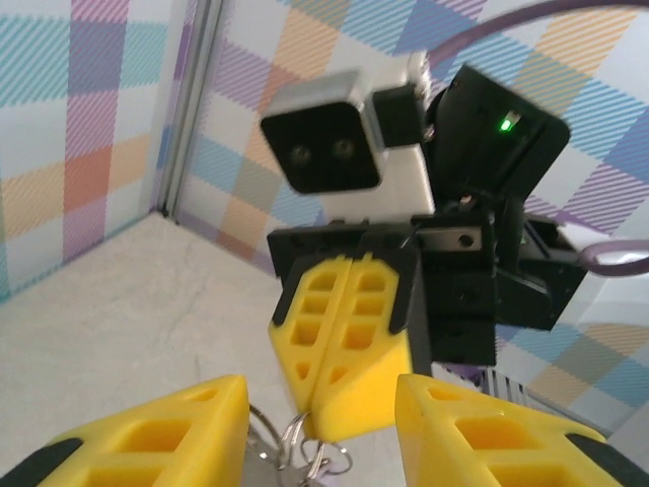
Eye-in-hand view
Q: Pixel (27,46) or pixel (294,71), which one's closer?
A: pixel (27,46)
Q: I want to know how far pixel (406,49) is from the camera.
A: 596 millimetres
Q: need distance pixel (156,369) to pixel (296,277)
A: 445 millimetres
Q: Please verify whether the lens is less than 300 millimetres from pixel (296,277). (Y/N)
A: Y
